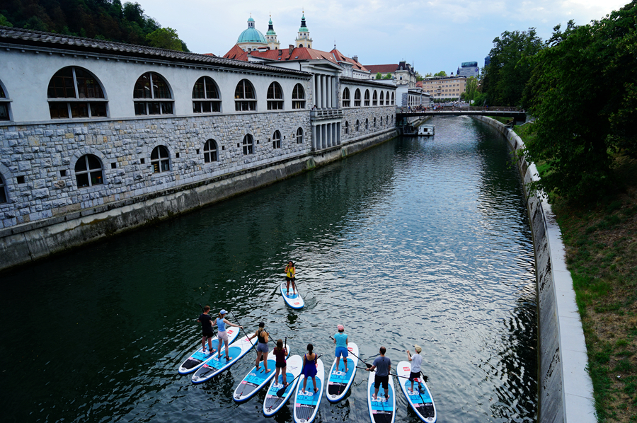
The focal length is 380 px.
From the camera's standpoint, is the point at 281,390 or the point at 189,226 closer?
the point at 281,390

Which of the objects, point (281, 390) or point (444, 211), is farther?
point (444, 211)

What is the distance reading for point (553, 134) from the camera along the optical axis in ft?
70.9

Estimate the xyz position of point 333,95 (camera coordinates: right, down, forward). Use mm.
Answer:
(2191, -17583, 58094)

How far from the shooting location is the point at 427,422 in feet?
35.1

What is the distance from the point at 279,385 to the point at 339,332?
247 centimetres

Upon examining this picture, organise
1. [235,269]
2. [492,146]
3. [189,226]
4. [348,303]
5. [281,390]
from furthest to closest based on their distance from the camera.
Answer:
[492,146], [189,226], [235,269], [348,303], [281,390]

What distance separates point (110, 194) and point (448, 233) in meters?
22.3

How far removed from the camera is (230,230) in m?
26.6

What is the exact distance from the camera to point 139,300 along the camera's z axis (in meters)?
17.6

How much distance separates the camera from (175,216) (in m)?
29.4

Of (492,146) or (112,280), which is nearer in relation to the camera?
(112,280)

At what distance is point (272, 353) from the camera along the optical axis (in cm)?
1334

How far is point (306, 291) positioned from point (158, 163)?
56.7 ft

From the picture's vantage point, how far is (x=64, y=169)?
2241cm

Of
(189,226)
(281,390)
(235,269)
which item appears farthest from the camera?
(189,226)

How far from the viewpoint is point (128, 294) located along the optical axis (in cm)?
1814

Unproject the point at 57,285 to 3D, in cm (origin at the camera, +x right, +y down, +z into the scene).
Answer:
(-1266, 359, 1867)

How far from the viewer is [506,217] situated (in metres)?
28.6

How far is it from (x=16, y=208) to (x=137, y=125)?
9367 mm

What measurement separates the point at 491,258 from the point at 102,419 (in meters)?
19.3

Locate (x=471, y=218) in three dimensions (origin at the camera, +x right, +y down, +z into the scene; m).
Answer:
(11.32, 0.55, 28.41)

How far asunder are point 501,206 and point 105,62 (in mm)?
30685
